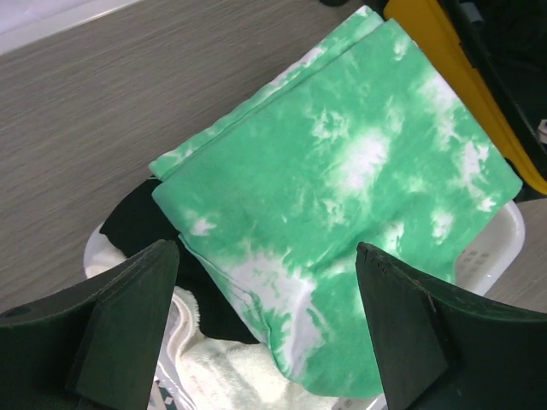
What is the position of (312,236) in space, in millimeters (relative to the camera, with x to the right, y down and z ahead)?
(29, 22, 255)

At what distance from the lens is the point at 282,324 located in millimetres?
238

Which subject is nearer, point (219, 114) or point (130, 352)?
point (130, 352)

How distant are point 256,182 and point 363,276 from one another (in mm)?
126

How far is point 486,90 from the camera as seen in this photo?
0.358 m

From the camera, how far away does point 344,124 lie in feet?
0.900

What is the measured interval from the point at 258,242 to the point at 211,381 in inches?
4.65

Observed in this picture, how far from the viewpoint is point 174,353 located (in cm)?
25.2

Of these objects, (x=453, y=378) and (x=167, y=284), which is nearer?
(x=453, y=378)

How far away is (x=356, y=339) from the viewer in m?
0.250

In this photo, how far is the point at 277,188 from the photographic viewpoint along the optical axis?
24.9 cm

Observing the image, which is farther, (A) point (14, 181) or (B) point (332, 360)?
(A) point (14, 181)

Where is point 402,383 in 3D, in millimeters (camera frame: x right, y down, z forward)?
(38, 52, 98)

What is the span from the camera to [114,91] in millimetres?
387

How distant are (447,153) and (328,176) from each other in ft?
0.408

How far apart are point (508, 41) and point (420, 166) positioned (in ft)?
0.927

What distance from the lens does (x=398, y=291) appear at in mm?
99

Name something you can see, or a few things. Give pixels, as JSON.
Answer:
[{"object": "green tie-dye cloth", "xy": [342, 179]}]
